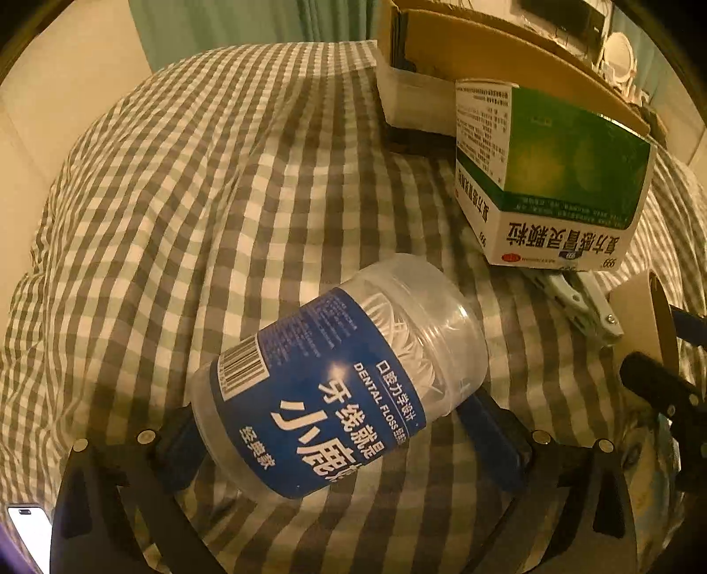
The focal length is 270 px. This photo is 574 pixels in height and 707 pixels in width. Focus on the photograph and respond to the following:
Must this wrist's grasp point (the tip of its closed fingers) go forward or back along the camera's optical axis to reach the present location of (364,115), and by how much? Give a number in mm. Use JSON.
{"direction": "forward", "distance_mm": 58}

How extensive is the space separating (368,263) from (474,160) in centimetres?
7.4

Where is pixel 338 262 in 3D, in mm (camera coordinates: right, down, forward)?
(-2, -19, 130)

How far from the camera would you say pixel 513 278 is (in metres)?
0.118

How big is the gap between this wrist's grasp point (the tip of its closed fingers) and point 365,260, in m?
0.056

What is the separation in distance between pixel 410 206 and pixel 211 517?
0.184 metres

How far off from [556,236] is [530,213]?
0.019 meters

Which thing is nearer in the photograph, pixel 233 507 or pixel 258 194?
pixel 233 507

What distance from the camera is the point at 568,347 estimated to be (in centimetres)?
9.4

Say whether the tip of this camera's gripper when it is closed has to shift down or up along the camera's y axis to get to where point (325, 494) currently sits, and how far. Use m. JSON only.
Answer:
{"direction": "down", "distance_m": 0.034}

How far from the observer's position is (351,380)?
70 mm

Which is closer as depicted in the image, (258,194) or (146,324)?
(146,324)

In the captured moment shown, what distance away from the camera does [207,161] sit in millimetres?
171

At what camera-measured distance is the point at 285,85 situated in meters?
0.236

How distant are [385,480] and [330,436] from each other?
0.115ft

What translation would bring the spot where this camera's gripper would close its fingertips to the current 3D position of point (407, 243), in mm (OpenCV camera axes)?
(34, -65, 5)

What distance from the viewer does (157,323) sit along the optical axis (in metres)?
0.113

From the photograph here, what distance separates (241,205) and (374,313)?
101 mm

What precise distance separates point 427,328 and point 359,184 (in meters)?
0.108

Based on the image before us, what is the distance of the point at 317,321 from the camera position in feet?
0.260

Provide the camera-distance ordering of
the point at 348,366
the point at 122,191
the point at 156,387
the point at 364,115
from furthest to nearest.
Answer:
the point at 364,115 → the point at 122,191 → the point at 156,387 → the point at 348,366

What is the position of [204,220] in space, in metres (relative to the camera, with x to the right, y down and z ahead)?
(-0.090, -0.054, 0.155)

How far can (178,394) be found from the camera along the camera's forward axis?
0.102 meters

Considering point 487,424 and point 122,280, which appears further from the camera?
point 122,280

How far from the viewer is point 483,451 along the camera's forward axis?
77 mm

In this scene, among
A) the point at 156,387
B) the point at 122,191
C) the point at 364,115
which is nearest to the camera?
the point at 156,387

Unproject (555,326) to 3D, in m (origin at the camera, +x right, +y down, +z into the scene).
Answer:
(0.101, 0.011, 0.101)
